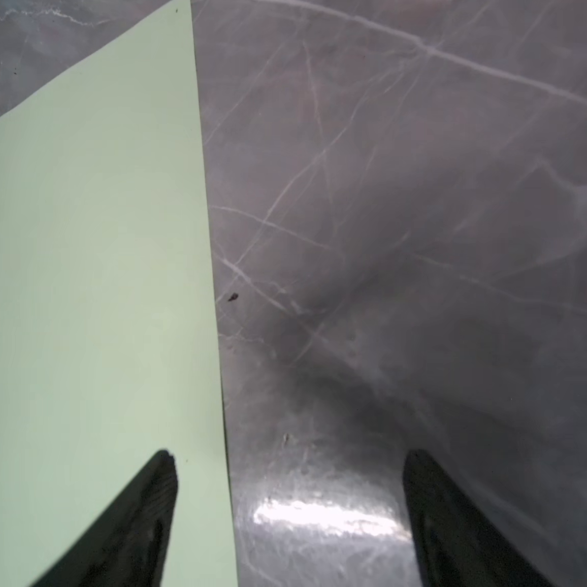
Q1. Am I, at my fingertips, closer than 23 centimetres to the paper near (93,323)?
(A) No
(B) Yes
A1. (B) Yes

